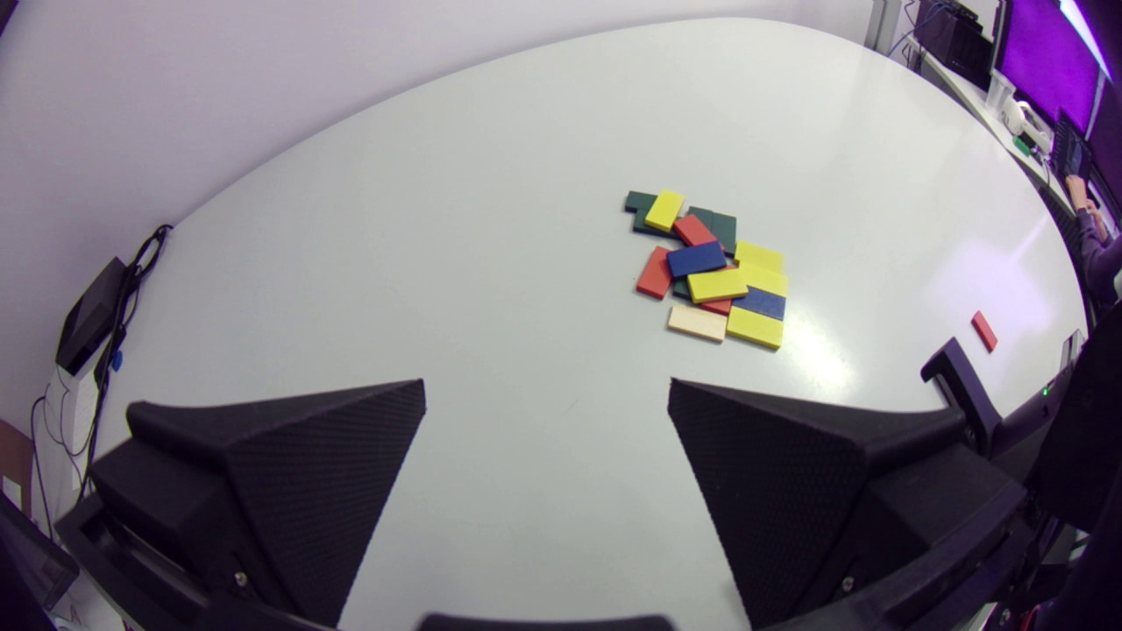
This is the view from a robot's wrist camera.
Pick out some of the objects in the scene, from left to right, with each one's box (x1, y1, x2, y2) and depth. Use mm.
- dark green block: [624, 191, 657, 212], 324 mm
- red block: [636, 246, 672, 300], 277 mm
- yellow block: [645, 189, 684, 232], 309 mm
- blue block: [667, 242, 726, 278], 269 mm
- yellow block: [667, 303, 727, 342], 258 mm
- red block: [672, 215, 718, 246], 293 mm
- yellow block: [687, 268, 748, 303], 261 mm
- dark green block: [708, 212, 737, 257], 297 mm
- yellow block: [727, 307, 784, 349], 242 mm
- blue block: [732, 287, 786, 321], 255 mm
- yellow block: [734, 241, 784, 273], 274 mm
- yellow block: [739, 261, 788, 297], 267 mm

